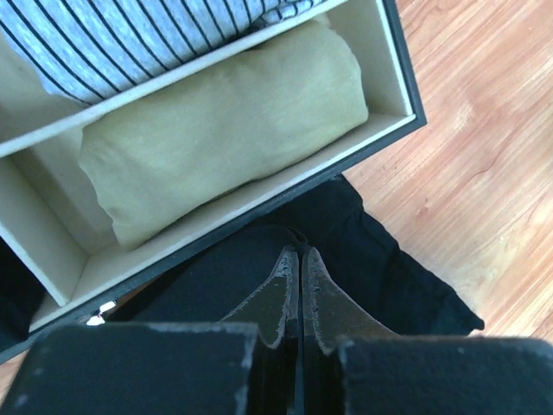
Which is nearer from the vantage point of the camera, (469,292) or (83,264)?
(83,264)

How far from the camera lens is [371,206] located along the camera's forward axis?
0.229 meters

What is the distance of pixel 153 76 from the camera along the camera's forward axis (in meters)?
0.140

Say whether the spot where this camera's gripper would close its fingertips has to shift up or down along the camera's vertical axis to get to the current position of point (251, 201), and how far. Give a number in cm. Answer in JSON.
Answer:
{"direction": "up", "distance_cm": 2.1}

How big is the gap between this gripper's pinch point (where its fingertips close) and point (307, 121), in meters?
0.053

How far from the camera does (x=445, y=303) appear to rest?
265 mm

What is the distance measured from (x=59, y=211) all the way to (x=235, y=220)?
8.3cm

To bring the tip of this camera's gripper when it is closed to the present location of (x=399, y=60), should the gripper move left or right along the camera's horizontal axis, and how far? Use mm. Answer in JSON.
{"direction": "right", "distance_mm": 43}

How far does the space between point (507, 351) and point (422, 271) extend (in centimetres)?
23.5

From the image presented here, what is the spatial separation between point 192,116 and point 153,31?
0.031m

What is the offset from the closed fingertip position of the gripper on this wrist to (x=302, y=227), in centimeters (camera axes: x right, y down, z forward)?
(0.5, -0.7, 6.1)

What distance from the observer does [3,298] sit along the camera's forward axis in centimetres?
13.3

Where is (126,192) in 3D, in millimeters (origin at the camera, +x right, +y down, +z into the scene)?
(-56, -6, 144)

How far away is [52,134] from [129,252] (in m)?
0.056

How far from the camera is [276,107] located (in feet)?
0.472

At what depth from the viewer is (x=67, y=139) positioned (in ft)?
0.551

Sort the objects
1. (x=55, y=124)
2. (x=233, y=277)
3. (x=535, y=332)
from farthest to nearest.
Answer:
(x=535, y=332)
(x=233, y=277)
(x=55, y=124)

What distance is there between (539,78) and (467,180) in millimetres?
87

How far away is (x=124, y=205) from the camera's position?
0.479 ft

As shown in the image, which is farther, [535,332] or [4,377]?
[535,332]

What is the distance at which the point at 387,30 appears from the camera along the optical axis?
151mm

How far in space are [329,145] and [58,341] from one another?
0.148 m

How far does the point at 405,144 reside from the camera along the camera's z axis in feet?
0.736

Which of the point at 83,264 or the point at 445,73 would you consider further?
the point at 445,73

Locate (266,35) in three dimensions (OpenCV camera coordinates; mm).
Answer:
(-3, -63, 138)

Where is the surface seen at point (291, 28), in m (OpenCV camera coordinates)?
(0.006, -0.070, 0.145)

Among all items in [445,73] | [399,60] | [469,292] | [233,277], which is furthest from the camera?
[469,292]
